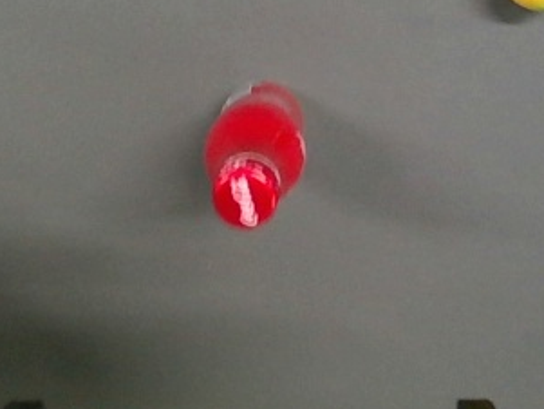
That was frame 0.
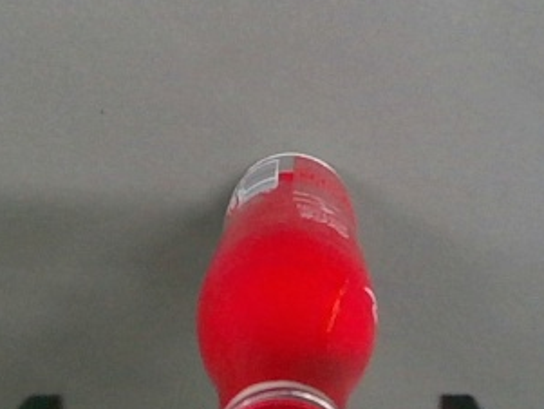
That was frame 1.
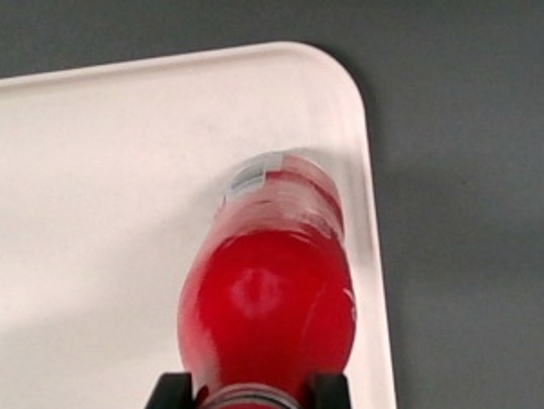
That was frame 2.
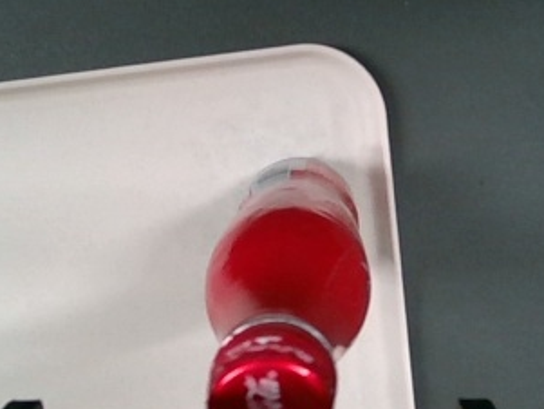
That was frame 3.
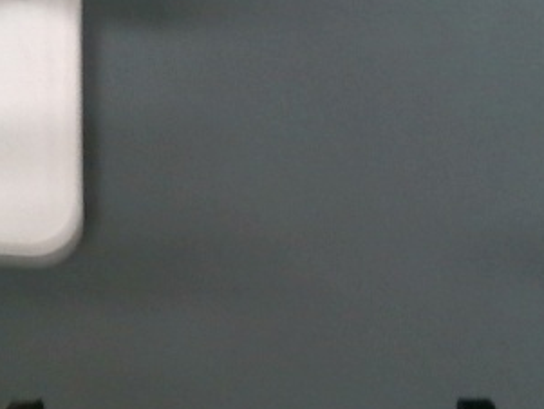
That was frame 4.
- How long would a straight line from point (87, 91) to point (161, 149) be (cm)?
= 5.9
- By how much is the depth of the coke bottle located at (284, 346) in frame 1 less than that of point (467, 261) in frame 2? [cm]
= 15.3
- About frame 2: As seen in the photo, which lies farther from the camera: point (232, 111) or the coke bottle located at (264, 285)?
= point (232, 111)
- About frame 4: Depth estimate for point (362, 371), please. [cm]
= 50.5
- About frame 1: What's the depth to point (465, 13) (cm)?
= 27.9
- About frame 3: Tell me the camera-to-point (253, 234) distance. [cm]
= 21.8
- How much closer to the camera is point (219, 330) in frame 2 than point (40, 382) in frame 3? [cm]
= 16.8
